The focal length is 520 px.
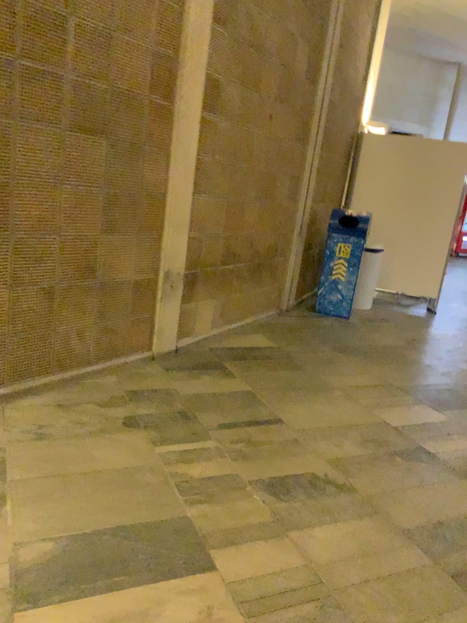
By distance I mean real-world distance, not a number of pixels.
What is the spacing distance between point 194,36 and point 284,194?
183 cm

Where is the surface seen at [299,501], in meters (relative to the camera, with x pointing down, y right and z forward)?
(0.78, 0.27, 2.05)

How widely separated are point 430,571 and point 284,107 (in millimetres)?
3483

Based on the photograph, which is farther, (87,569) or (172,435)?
(172,435)

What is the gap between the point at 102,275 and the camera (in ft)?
9.51

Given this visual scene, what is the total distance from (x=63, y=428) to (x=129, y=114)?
5.41 ft

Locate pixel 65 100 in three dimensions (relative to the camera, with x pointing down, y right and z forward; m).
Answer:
(-0.97, -0.79, 2.44)

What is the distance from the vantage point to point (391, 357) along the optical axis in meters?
4.08

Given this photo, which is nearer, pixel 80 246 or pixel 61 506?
pixel 61 506

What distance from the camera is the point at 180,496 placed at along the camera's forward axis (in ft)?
6.48

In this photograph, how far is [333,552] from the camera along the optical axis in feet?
5.86

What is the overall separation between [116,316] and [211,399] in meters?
0.75

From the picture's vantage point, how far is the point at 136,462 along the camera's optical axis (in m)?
2.17

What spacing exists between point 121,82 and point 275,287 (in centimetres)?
255

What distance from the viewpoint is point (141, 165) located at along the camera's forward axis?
115 inches

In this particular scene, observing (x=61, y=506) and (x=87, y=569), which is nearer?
(x=87, y=569)

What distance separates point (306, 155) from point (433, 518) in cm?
350

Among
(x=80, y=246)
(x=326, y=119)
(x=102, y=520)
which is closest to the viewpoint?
(x=102, y=520)

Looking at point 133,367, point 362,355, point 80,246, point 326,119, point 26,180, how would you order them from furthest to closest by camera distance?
point 326,119
point 362,355
point 133,367
point 80,246
point 26,180

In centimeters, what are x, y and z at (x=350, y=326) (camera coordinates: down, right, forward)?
(20, 112, 493)

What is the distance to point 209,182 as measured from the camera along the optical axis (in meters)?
3.49

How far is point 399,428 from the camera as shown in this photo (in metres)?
2.83

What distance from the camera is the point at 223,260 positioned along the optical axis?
391 cm
